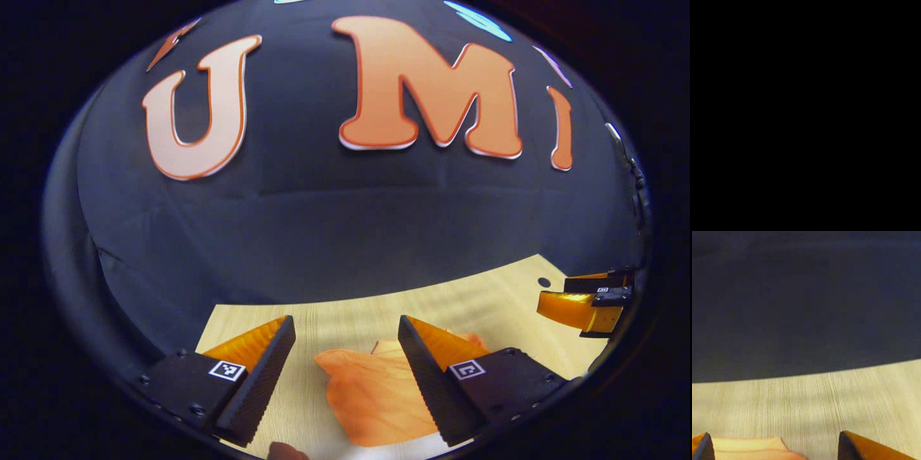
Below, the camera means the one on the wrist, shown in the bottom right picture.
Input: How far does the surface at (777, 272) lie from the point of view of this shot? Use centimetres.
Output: 31.7 centimetres
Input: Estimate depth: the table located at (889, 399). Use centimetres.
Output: 42.8 centimetres
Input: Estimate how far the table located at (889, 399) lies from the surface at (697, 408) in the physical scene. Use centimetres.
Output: 37.7 centimetres
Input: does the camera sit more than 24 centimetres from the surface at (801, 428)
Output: yes
